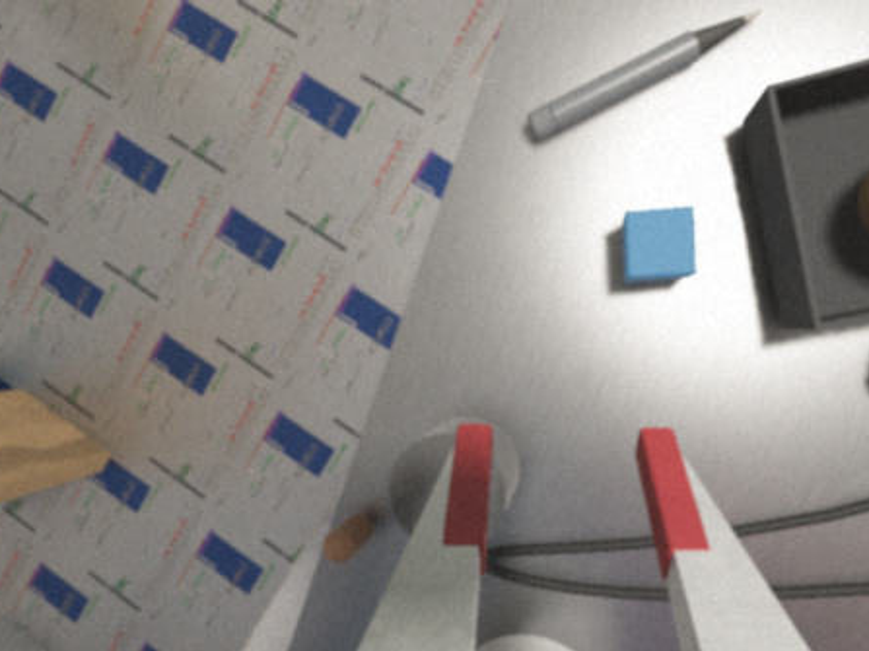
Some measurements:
1. Is the gripper's aim off the block at (x=660, y=243) by no more than 2.3 cm? Return a boolean.
false
2. The gripper tips — how far from the tray at (x=840, y=156)?
21.4 cm
3. Determine whether the cap at (x=347, y=539) is positioned to the right of the gripper in the frame. Return a boolean.
false
4. How far forward along the gripper's axis does the cylinder at (x=428, y=465) sit relative to the gripper's fingertips?
8.4 cm
5. How should I move, left or right, to get my gripper in line with the cylinder at (x=428, y=465)?
left
6. how far do I still have to push forward to be even with the cap at (x=347, y=539)
8.3 cm
7. tcp to the block at (x=660, y=243) along the approach axis, how far
13.5 cm
8. Euclidean distance, fingertips → the marker at (x=630, y=76)?
19.7 cm
